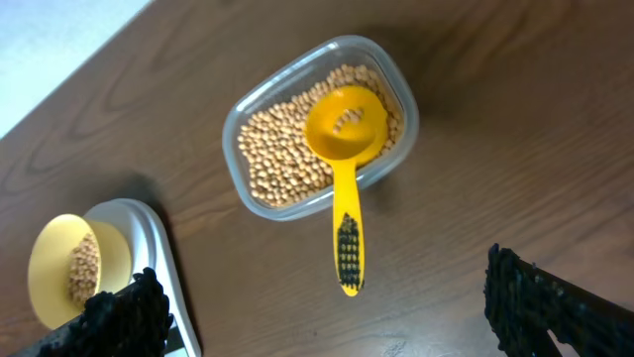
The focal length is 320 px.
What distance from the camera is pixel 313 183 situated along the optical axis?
270 millimetres

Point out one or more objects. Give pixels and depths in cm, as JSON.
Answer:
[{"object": "yellow scoop", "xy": [345, 169], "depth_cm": 23.8}]

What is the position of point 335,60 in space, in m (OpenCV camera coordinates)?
(0.018, -0.097, 0.268)

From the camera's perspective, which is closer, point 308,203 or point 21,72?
point 308,203

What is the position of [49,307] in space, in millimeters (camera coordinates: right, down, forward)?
(-289, 143, 348)

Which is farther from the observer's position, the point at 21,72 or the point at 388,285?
the point at 21,72

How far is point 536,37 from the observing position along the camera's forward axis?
0.879 ft

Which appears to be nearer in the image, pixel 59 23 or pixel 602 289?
pixel 602 289

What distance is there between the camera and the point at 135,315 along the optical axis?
83mm

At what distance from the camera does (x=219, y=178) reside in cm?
37.4

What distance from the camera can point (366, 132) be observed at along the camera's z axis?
26.2cm

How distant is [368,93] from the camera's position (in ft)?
0.82

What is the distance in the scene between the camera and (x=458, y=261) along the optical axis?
0.871 feet

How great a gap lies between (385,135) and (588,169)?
15.5 cm

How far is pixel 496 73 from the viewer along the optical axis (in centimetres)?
27.7

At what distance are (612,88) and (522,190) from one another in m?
0.10

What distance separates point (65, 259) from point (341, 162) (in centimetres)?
36.1

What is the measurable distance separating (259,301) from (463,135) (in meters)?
0.26
